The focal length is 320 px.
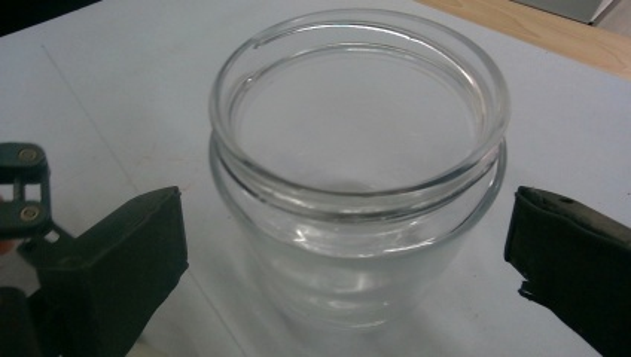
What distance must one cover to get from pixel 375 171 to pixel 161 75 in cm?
19.9

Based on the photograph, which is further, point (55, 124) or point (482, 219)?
point (55, 124)

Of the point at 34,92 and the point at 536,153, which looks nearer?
the point at 536,153

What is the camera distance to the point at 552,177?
0.599 feet

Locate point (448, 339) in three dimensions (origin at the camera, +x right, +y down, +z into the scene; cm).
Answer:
(5.8, 7.0, 13.9)

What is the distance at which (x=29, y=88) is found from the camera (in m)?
0.269

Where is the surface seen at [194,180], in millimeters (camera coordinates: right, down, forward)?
(-75, 2, 201)

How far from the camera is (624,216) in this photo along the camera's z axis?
165 mm

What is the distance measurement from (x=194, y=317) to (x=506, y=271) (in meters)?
0.151

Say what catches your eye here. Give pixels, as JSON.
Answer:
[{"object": "upright glass jar", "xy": [359, 156]}]

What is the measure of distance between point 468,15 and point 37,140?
1.221 feet

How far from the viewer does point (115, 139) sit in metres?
0.228

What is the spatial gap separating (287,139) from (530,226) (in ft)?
0.520

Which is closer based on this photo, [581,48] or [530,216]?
[530,216]

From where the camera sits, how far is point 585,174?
18.2cm

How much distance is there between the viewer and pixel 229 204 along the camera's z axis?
182 millimetres

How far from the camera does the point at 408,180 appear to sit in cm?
19.0

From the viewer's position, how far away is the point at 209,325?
0.492 ft
